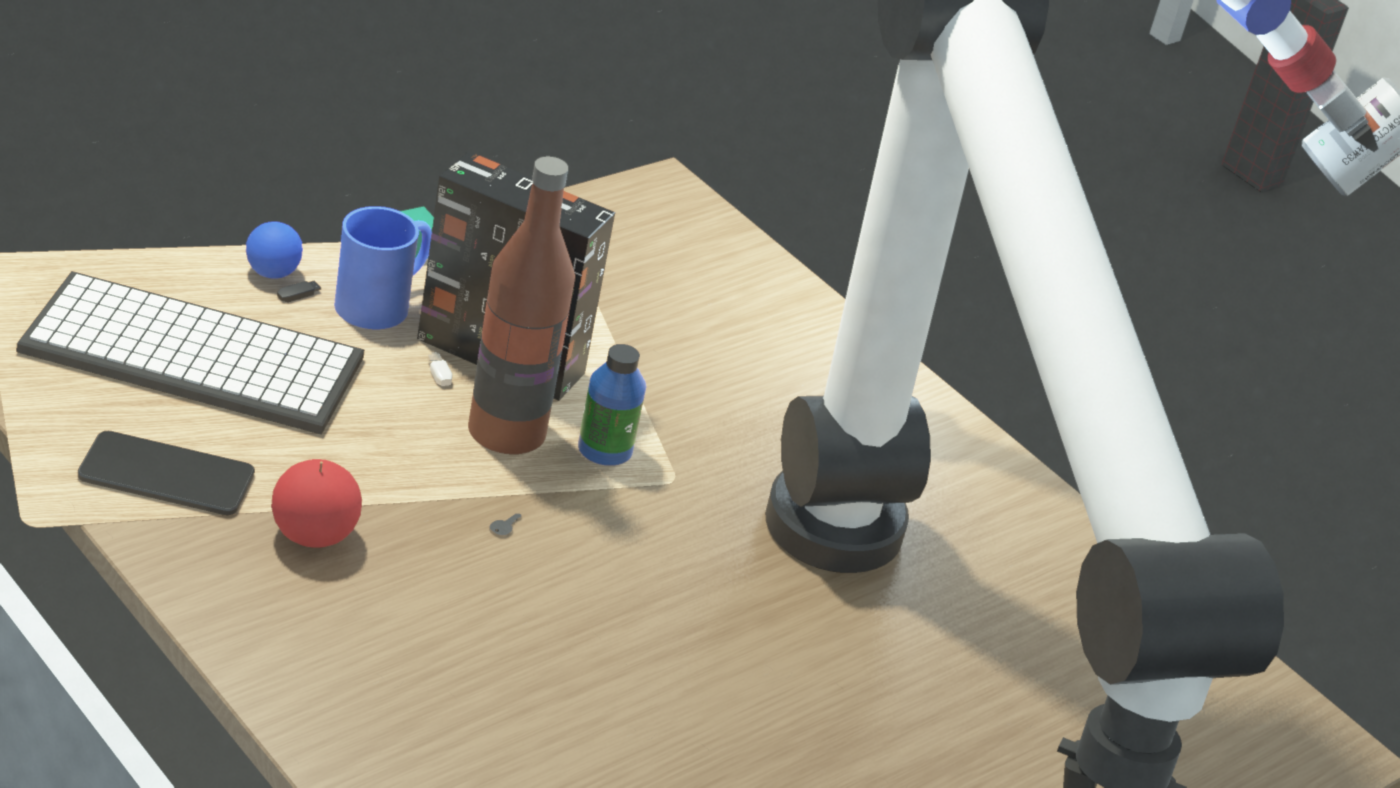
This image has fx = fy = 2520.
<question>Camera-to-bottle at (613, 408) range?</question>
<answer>From the lens, the bottle at (613, 408) is about 2.35 meters away.</answer>
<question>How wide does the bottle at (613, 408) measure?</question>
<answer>Measured across, the bottle at (613, 408) comes to 0.05 meters.</answer>
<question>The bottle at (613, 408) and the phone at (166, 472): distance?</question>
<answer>The real-world distance between the bottle at (613, 408) and the phone at (166, 472) is approximately 0.41 meters.</answer>
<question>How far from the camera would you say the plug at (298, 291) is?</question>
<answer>Judging by eye, the plug at (298, 291) is 2.51 meters from the camera.</answer>
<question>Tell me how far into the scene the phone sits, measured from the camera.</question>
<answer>From the lens, the phone is about 2.26 meters away.</answer>
